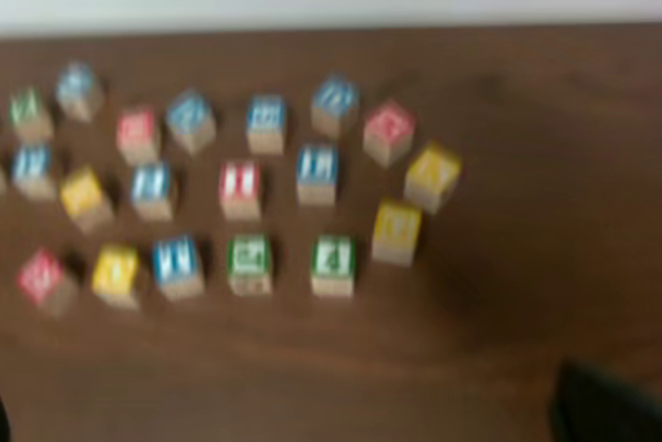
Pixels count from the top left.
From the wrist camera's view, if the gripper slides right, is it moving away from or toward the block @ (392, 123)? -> toward
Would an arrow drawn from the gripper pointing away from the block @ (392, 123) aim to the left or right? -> left
